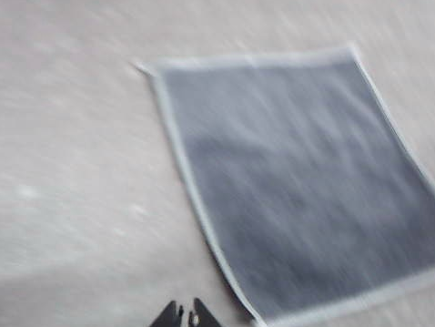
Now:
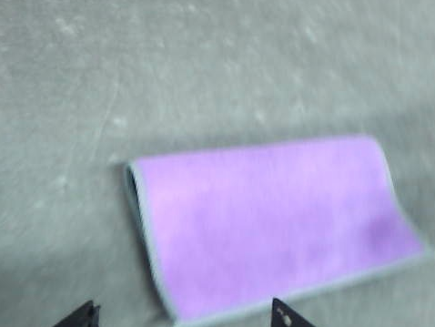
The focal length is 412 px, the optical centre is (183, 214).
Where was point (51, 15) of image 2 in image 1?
[116, 61]
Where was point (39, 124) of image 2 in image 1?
[114, 158]
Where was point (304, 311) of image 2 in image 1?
[374, 321]
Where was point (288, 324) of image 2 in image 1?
on the gripper
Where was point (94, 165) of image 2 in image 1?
[164, 192]
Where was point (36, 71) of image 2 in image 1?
[108, 112]
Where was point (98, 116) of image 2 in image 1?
[164, 147]
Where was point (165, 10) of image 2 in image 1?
[214, 48]
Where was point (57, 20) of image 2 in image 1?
[121, 65]
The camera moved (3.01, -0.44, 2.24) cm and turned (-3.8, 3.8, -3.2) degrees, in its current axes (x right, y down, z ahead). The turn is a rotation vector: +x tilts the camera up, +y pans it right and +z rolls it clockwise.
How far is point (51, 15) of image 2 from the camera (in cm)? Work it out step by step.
Same point in image 1: (116, 61)
Lens distortion: small
Corrected for the turn = (116, 61) rotated by (3.8, -3.8, 3.2) degrees = (95, 22)
Shift in x = 95 - 51 = 44 px
Pixels from centre = 95 - 183 = -88 px
Depth = (focal length × move right - pixels from centre × move ahead) / shift = (412 × 3.01 - (-88) × 2.24) / 44 = (1240.12 - (-197.12)) / 44 = 1437.24 / 44 = 32.7 cm
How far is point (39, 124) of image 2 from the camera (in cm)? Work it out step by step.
Same point in image 1: (114, 158)
Lens distortion: small
Corrected for the turn = (114, 158) rotated by (3.8, -3.8, 3.2) degrees = (89, 124)
Shift in x = 89 - 39 = 50 px
Pixels from centre = 89 - 183 = -94 px
Depth = (focal length × move right - pixels from centre × move ahead) / shift = (412 × 3.01 - (-94) × 2.24) / 50 = (1240.12 - (-210.56)) / 50 = 1450.68 / 50 = 29.0 cm
